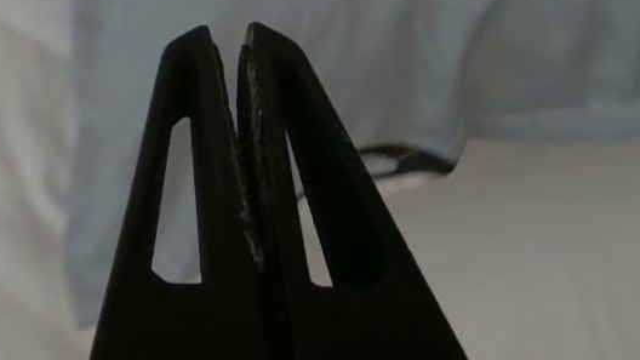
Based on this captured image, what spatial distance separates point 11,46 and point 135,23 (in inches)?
4.84

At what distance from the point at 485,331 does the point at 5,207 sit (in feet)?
0.744

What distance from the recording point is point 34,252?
0.346m

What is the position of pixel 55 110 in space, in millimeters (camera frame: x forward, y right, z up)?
(369, -130, 33)

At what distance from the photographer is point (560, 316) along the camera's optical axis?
1.279 feet

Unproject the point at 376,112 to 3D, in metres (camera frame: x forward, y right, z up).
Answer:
(0.297, 0.020, 0.026)

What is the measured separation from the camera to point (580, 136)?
32.7 centimetres

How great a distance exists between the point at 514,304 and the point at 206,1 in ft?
0.677

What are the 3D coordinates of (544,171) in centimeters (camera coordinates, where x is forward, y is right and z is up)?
(40.2, 10.5, 0.6)

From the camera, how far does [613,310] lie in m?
0.394

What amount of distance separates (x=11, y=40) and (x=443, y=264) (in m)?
0.238

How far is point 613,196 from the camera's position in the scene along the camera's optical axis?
40.4 centimetres

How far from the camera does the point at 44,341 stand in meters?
0.337

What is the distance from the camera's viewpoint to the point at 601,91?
0.319 m

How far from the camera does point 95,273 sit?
0.286 meters

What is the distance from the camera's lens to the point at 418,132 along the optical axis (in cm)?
30.7
